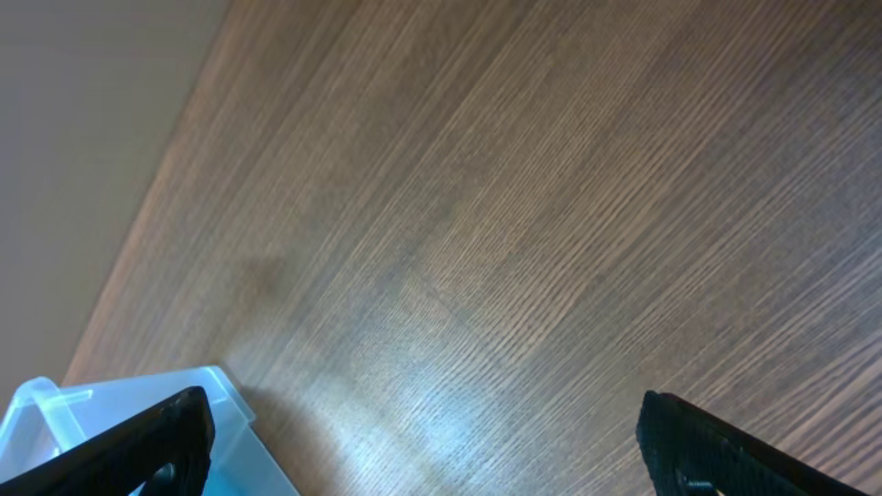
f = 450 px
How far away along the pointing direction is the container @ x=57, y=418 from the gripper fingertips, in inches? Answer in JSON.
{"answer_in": 5.4}
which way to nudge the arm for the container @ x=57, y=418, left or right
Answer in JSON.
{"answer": "left"}
